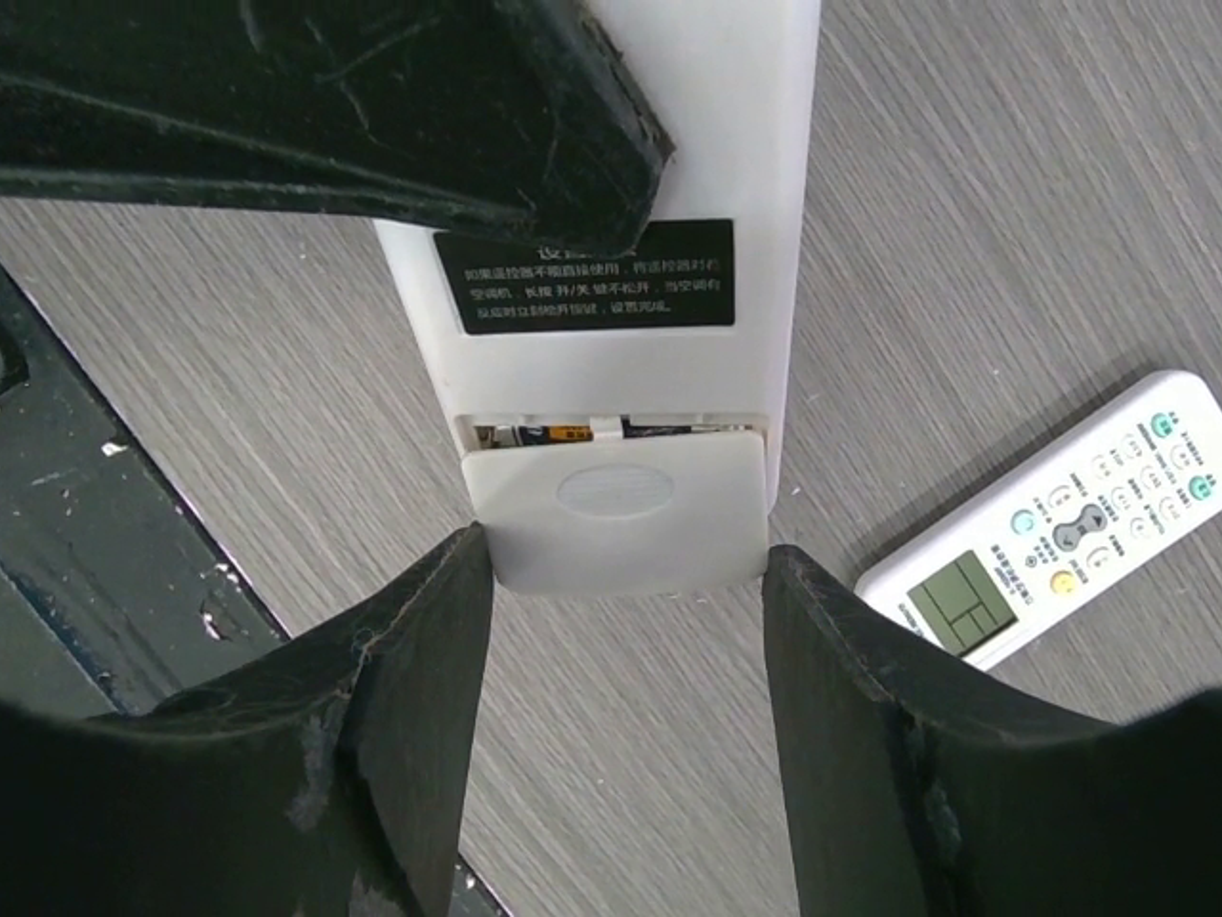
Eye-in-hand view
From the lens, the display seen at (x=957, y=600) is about 269 millimeters away.
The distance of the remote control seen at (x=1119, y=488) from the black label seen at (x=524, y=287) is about 232 millimeters.
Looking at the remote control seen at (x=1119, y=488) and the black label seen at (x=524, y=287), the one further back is the remote control.
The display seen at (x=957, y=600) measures 24 millimeters across.
